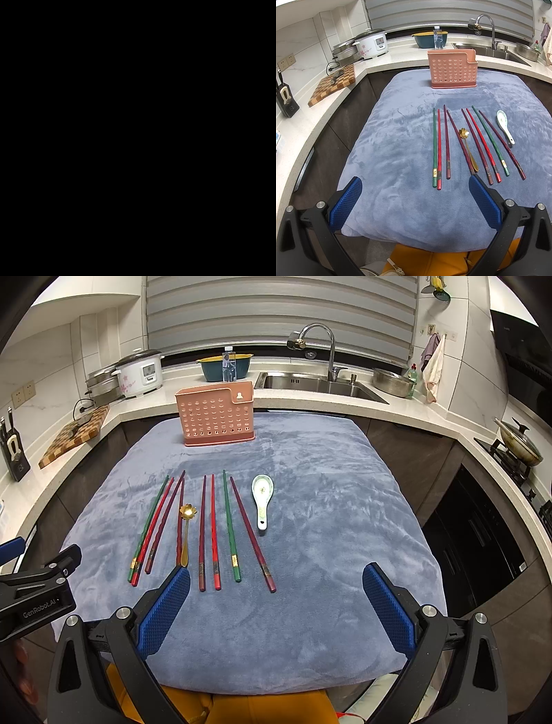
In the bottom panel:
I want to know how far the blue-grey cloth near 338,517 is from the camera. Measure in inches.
I'd say 13.3 inches.
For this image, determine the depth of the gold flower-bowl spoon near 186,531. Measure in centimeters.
Depth: 31.5 centimeters.
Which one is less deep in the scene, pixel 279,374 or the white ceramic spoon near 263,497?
Closer: the white ceramic spoon near 263,497
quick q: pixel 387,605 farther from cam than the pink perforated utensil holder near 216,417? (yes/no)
No
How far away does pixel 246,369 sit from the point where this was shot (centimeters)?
The camera is 86.7 centimeters from pixel 246,369.
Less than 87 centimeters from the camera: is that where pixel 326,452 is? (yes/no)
Yes
